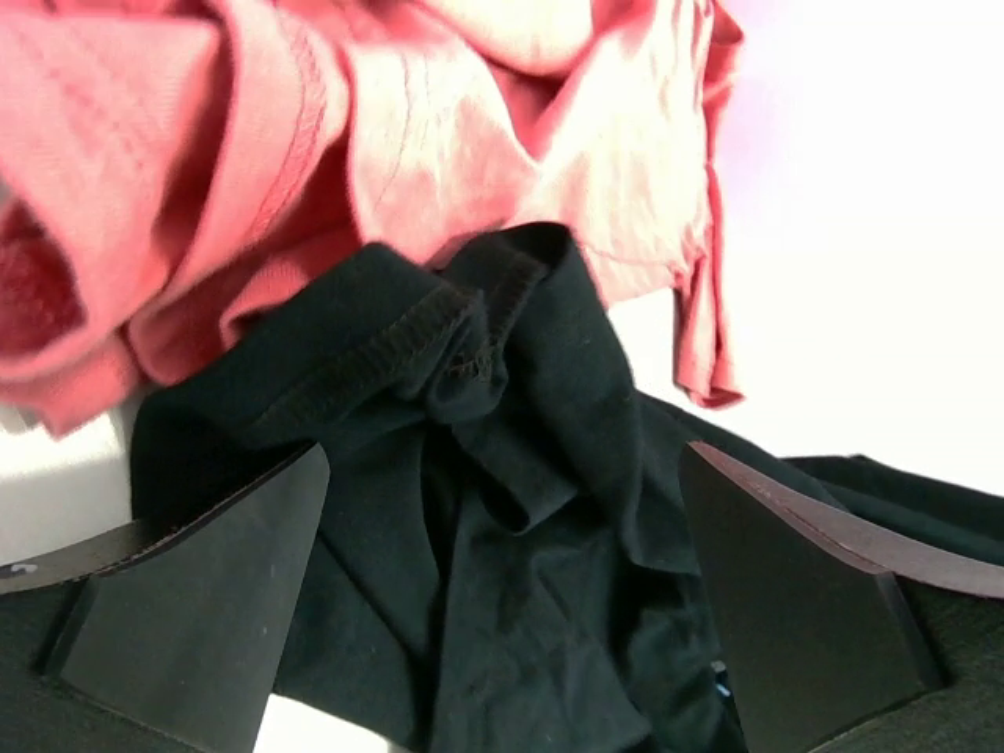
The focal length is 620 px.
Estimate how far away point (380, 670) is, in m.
0.18
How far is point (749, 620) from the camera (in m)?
0.11
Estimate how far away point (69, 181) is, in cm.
6.9
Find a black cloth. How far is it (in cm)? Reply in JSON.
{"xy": [504, 596], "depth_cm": 22.7}
